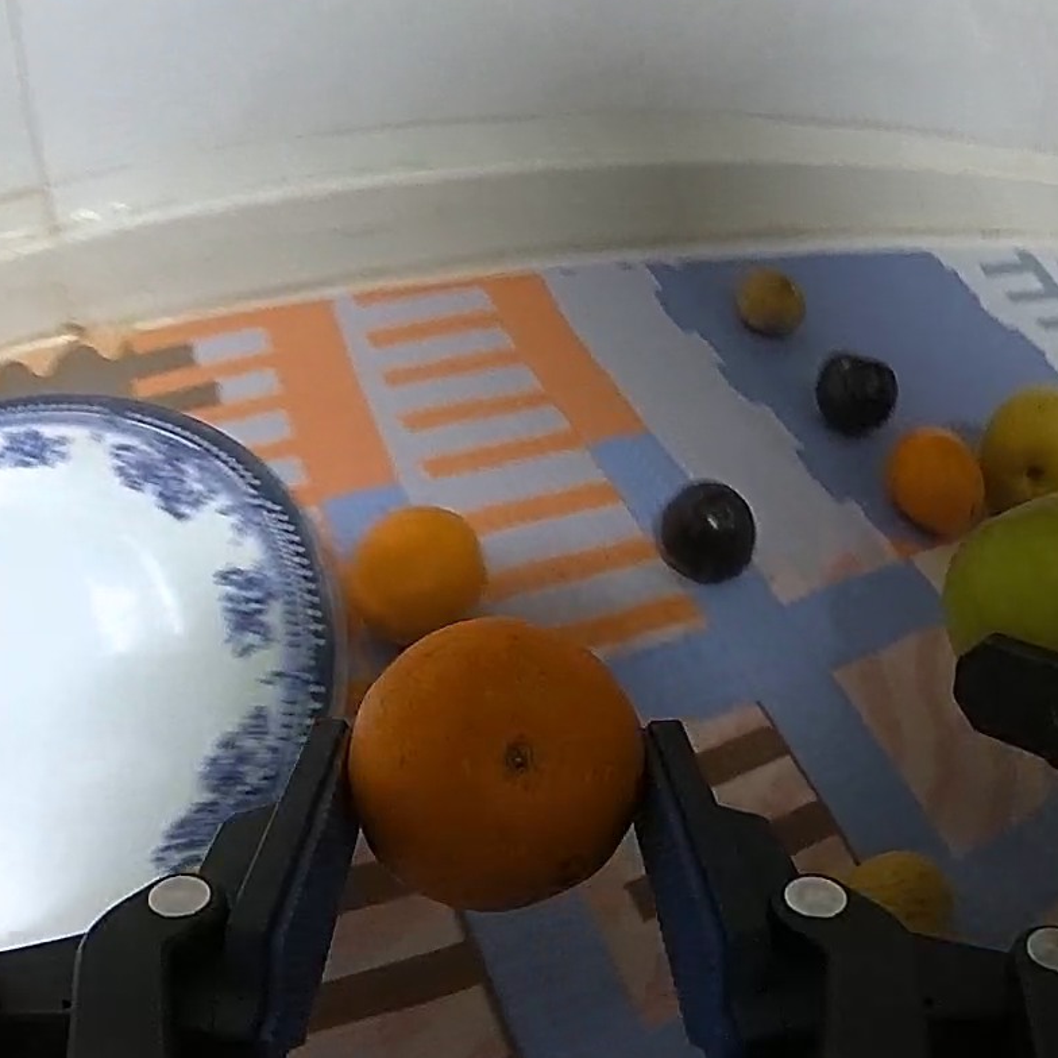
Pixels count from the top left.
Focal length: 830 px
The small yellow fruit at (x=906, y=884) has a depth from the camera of 0.142 metres.
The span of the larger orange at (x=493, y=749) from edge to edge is 0.038 metres.
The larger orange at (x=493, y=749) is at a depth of 0.095 metres.
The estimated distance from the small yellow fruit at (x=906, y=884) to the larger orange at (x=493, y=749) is 0.105 metres.
